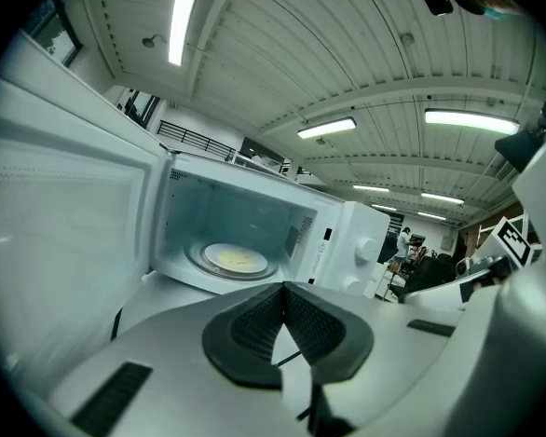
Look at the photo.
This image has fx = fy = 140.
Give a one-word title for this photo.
Microwave
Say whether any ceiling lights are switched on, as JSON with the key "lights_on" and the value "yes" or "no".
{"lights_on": "yes"}
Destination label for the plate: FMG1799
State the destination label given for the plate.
The destination label for the plate is FMG1799.
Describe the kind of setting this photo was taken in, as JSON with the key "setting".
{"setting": "large indoor workspace with a white ribbed ceiling and bright strip lights"}
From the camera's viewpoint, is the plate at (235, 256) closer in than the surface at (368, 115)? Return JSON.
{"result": true}
